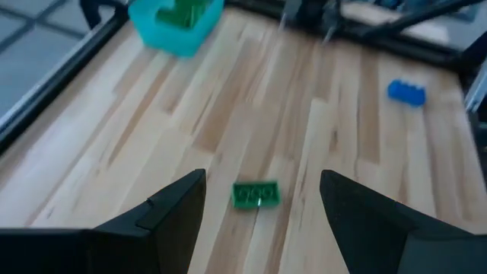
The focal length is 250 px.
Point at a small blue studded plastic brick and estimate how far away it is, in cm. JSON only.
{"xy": [405, 92], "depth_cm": 48.5}
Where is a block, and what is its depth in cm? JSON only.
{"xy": [254, 194], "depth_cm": 34.3}
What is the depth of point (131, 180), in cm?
34.8
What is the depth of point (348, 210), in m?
0.084
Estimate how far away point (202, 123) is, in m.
0.411
